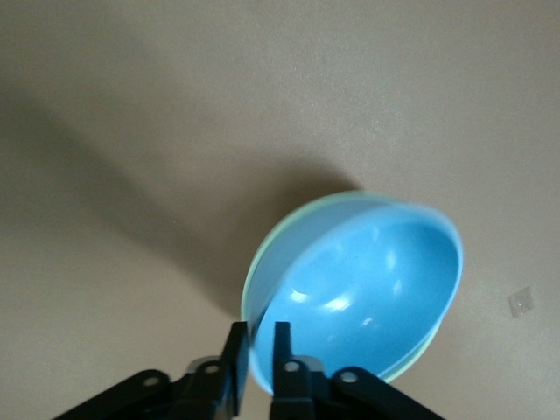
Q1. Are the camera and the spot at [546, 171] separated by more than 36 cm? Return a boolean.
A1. False

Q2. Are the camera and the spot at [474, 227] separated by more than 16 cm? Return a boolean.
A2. True

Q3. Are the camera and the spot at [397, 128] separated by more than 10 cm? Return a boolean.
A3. True

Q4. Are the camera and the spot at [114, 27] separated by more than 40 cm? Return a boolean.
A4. False

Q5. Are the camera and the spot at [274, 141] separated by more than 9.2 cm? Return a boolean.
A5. True

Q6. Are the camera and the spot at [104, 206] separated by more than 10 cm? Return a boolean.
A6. True

